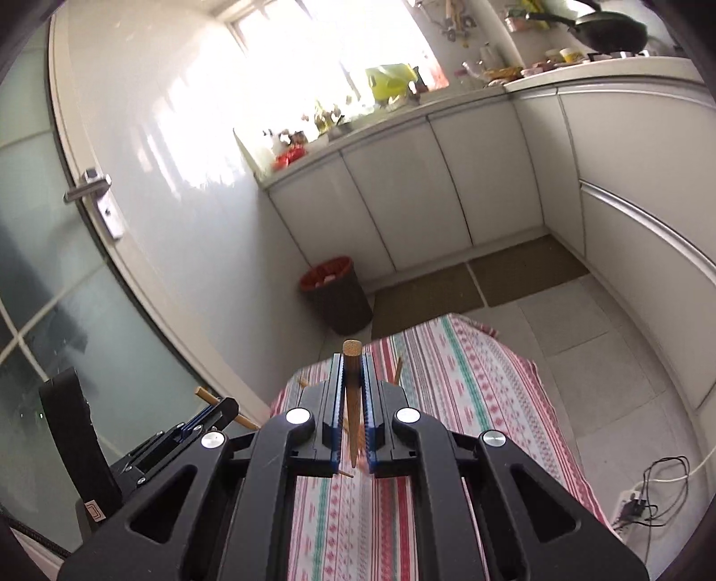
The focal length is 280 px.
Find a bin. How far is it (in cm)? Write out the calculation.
Location: (331, 287)
Edge pixels: (313, 307), (361, 288)
Apparent size = sqrt((361 - 313)**2 + (307 - 288)**2) = 52 px
Real size ~ 22.7 cm
Distance = focal length * real size / apparent size = 280 * 22.7 / 52 = 122.2 cm
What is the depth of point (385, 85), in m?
1.070
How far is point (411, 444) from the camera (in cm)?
7.2
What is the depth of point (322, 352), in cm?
124.7
